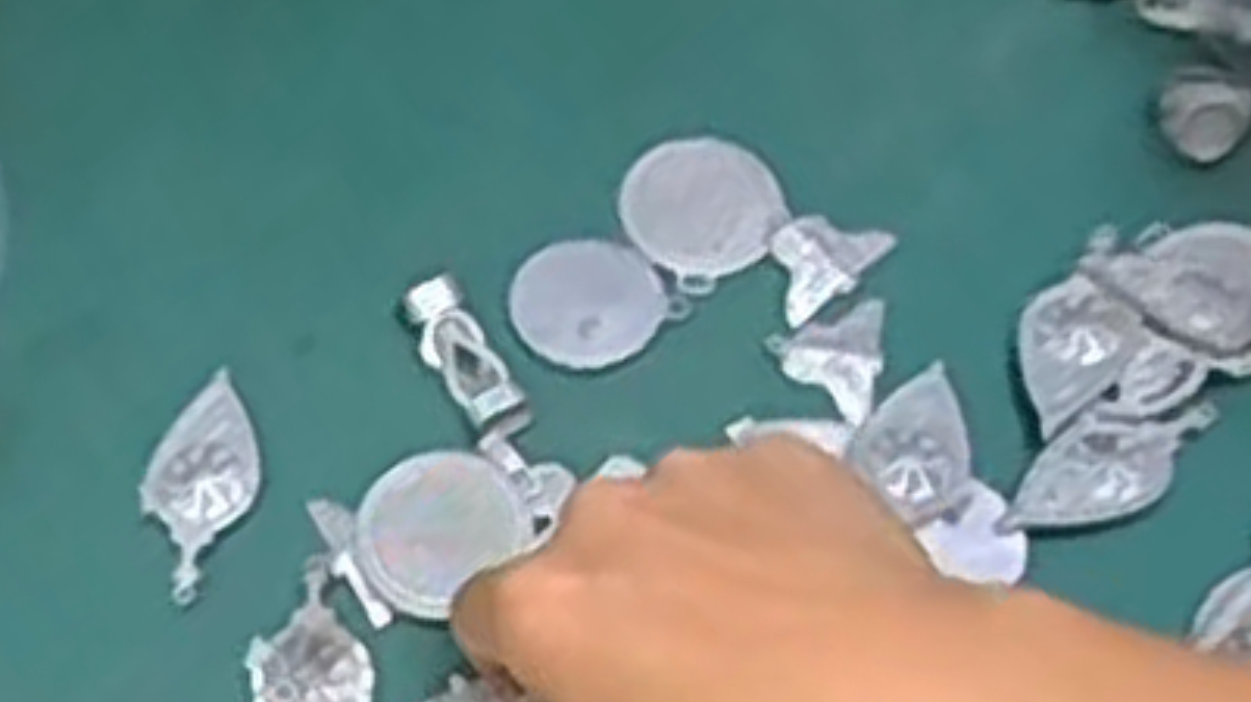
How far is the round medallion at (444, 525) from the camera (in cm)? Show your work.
Opposite edges: (370, 585), (501, 470)
Real span ≈ 4.0 cm
Span in the image = √((501 − 370)² + (585 − 470)²) = 174 px
Focal length ≈ 2080 px
Distance = focal length × real span / span in the image = 2080 × 4.0 / 174 = 47.8 cm
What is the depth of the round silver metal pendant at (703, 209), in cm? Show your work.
Opposite edges: (617, 211), (789, 211)
Real span ≈ 4.4 cm
Span in the image = 789 − 617 = 172 px
Distance = focal length × real span / span in the image = 2080 × 4.4 / 172 = 53.2 cm
